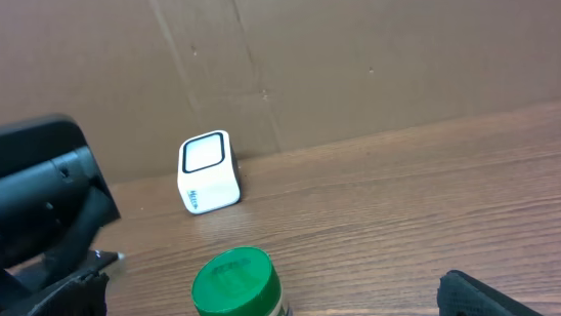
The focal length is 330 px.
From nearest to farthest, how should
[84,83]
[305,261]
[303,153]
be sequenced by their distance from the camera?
[305,261] < [303,153] < [84,83]

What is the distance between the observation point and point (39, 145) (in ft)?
0.531

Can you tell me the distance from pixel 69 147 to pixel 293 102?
0.475 metres

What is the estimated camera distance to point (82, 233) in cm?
17.1

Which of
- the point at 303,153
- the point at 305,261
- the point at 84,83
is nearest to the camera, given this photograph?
the point at 305,261

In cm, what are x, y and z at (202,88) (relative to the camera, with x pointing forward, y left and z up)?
(63.3, 14.9, 13.1)

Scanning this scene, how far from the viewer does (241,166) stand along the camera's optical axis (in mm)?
654

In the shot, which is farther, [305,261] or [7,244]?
[305,261]

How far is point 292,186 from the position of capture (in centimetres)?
52.8

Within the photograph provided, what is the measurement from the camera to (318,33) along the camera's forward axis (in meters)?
0.553

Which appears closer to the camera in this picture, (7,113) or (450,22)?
(450,22)

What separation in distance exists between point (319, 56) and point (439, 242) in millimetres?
361

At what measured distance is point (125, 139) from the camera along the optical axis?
28.31 inches

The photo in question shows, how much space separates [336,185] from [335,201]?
1.71 inches

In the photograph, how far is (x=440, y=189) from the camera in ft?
1.355

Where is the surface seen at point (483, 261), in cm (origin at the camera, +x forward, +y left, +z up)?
(30.0, -18.7, -9.5)

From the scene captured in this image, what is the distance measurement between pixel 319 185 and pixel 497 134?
0.898ft

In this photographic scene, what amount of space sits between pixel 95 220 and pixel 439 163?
436 millimetres

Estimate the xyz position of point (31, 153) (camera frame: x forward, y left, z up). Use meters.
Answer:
(0.160, 0.122, 0.002)

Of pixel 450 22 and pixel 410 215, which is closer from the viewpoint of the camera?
pixel 410 215

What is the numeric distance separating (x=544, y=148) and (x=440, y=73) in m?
0.192

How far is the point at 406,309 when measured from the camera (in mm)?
279

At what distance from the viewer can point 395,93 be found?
577 millimetres
